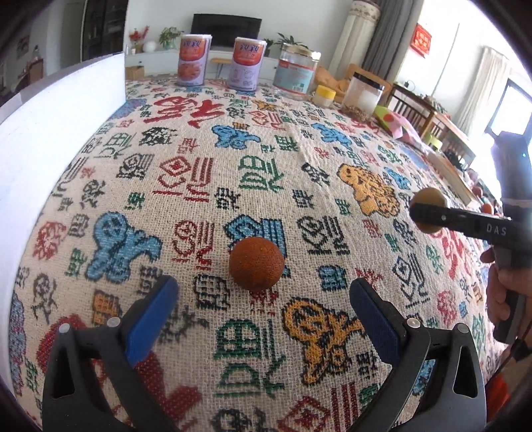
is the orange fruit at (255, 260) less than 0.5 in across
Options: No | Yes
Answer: No
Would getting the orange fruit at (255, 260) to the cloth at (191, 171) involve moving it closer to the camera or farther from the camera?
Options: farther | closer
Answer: farther
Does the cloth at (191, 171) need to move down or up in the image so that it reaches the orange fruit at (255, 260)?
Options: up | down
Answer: down
